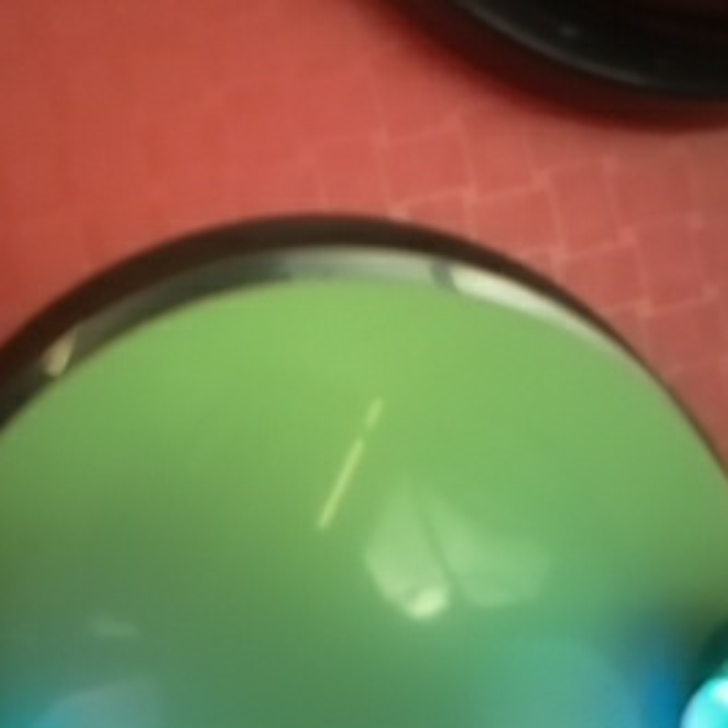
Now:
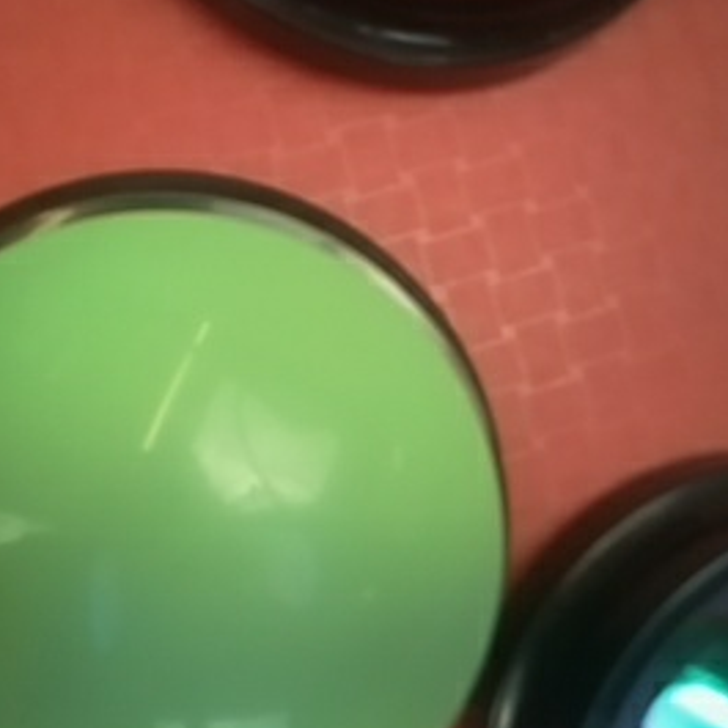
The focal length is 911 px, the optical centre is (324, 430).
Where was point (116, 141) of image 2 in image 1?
[274, 174]
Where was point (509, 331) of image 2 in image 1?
out of view
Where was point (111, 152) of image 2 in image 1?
[266, 187]
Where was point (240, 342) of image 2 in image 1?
[463, 465]
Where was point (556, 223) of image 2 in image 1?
out of view
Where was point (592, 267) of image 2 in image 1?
out of view
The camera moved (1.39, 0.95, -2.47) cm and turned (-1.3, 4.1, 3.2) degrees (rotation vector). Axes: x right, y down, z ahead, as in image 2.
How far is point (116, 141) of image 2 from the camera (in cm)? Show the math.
Match in image 1: (274, 174)
Lens distortion: small
Without the rotation = (274, 174) rotated by (1.3, -4.1, -3.2) degrees = (193, 155)
Disparity in x = 193 - 116 = 77 px
Pixels from centre = 193 - 324 = -131 px
Depth = (focal length * move right - pixels from centre * move ahead) / disparity = (911 * 1.39 - (-131) * (-2.47)) / 77 = (1266.29 - 323.57) / 77 = 942.72 / 77 = 12.2 cm
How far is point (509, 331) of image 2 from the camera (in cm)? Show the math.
Match in image 1: out of view, so can't triangulate
Depth: about 13.0 cm
